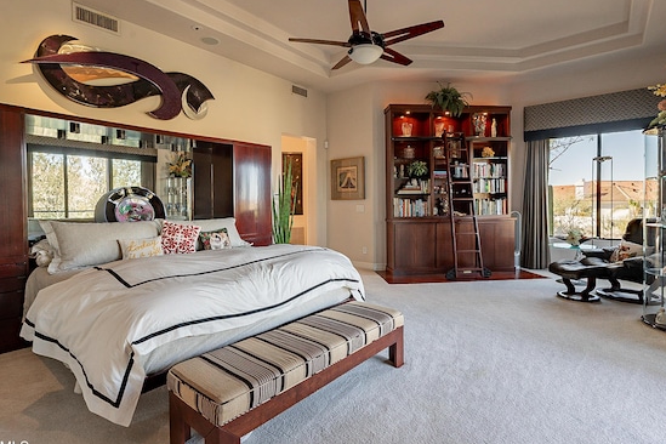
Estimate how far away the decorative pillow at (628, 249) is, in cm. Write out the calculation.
Edge pixels: (610, 257), (642, 249)
Real size ≈ 40.6 cm
Apparent size = √((642 - 610)² + (257 - 249)²) = 33 px
Focal length ≈ 360 px
Distance from the camera = focal length · real size / apparent size = 360 · 40.6 / 33 = 442.9 cm
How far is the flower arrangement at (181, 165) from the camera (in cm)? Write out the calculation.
Edge pixels: (180, 152), (180, 178)
Real size ≈ 30.9 cm
Apparent size = 178 - 152 = 26 px
Distance from the camera = focal length · real size / apparent size = 360 · 30.9 / 26 = 427.8 cm
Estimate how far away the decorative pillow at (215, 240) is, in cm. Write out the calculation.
Edge pixels: (199, 242), (229, 237)
Real size ≈ 31.3 cm
Apparent size = √((229 - 199)² + (242 - 237)²) = 30 px
Distance from the camera = focal length · real size / apparent size = 360 · 31.3 / 30 = 375.6 cm
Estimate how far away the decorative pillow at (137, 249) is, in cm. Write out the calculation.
Edge pixels: (119, 249), (162, 245)
Real size ≈ 36.6 cm
Apparent size = √((162 - 119)² + (249 - 245)²) = 43 px
Distance from the camera = focal length · real size / apparent size = 360 · 36.6 / 43 = 306.4 cm
